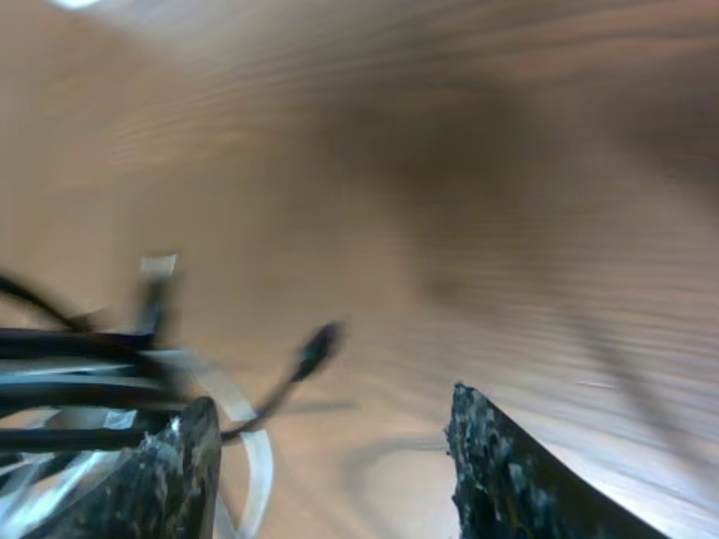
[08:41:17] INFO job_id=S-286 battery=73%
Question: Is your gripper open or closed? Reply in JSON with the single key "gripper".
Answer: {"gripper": "open"}

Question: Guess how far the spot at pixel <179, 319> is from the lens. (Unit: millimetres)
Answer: 421 millimeters or so.

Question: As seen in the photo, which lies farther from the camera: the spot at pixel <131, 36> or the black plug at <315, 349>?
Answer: The farther one is the spot at pixel <131, 36>.

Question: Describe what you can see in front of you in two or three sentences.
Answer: I see a blurry brown surface with a wood-like grain and some bright reflections on it. On the left is a bundle of black and white cables, with the dark end of one cable sticking out toward the middle. The two dark, speckled tips of my gripper show at the bottom of the view.

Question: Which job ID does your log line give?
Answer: The job ID in the log line is S-286.

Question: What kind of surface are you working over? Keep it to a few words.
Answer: A brown, wood-look surface

